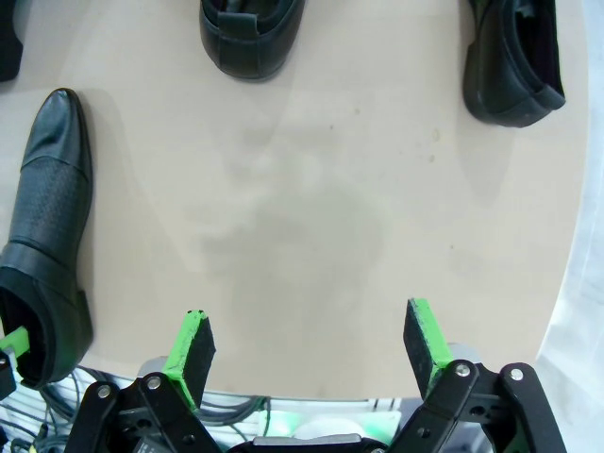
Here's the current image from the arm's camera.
What distance separates the spot at pixel x=226, y=320 from the camera in cm? Answer in a sentence.
Answer: Its depth is about 31.4 centimetres.
does the spot at pixel x=286, y=114 exceed 65 centimetres in distance from the camera
Answer: no
From the camera's point of view, is the spot at pixel x=209, y=21 or the spot at pixel x=337, y=238 farther away? Tell me briefly.
Answer: The spot at pixel x=337, y=238, by depth.
How far into the scene is the spot at pixel x=480, y=258, counting from the camera in cm? Tell me briefly.
Answer: 31.9 centimetres or so.
Quick one: depth of the spot at pixel x=365, y=129 in cm? Tell me briefly.
Answer: Around 28.4 centimetres.
Distance of the spot at pixel x=442, y=42 from the lens in cm? Tell me briefly.
Answer: Roughly 26.9 centimetres from the viewpoint.
